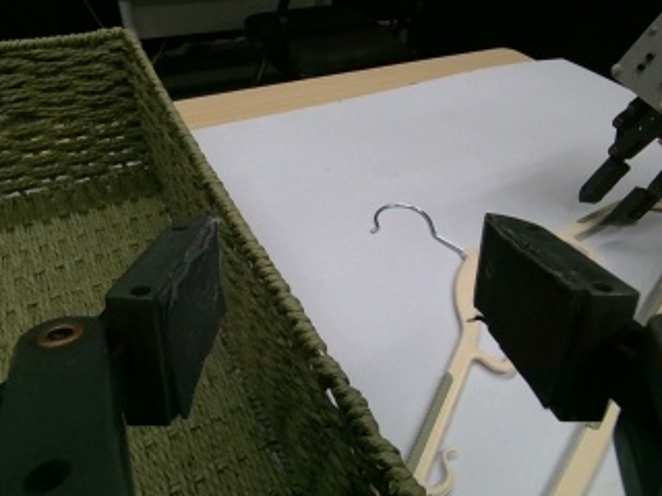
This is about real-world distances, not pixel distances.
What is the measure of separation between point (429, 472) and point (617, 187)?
1.173ft

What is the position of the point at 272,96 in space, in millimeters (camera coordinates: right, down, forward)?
(-73, -188, 552)

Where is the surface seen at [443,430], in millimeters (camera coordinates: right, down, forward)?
(62, 101, 248)

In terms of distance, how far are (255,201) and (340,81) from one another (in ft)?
0.98

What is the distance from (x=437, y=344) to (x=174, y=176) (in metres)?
0.20

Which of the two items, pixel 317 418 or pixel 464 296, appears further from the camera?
pixel 464 296

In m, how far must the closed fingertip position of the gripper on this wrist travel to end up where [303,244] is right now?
0.24

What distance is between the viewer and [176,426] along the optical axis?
0.761 ft

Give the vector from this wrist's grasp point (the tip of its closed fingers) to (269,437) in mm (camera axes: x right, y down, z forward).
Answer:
(-35, 103, 124)

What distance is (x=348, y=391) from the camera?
13.4 centimetres

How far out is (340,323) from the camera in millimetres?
295

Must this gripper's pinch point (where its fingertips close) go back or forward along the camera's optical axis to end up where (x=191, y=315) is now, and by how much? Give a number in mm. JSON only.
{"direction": "back", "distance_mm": 24}

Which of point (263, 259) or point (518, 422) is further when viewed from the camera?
point (518, 422)

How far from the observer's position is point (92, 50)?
304 millimetres

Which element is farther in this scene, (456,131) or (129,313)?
(456,131)

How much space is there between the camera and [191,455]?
0.731ft

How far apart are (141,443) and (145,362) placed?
0.18 metres

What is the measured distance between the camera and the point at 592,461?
246 mm

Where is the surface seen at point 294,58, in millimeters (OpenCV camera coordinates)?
(-90, -467, 1103)

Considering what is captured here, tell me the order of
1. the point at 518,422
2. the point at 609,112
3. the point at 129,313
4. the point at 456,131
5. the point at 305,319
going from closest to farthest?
the point at 129,313 < the point at 305,319 < the point at 518,422 < the point at 456,131 < the point at 609,112

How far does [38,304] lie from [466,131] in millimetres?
426

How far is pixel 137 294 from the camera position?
0.07 metres

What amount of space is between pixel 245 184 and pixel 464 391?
24.0 centimetres

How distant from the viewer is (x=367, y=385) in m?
0.27

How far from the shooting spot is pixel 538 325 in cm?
8.4

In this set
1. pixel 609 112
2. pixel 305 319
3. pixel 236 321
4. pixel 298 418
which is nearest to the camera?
pixel 305 319

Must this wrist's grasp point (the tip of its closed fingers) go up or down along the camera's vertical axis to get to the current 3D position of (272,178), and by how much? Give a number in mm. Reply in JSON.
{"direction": "up", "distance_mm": 57}
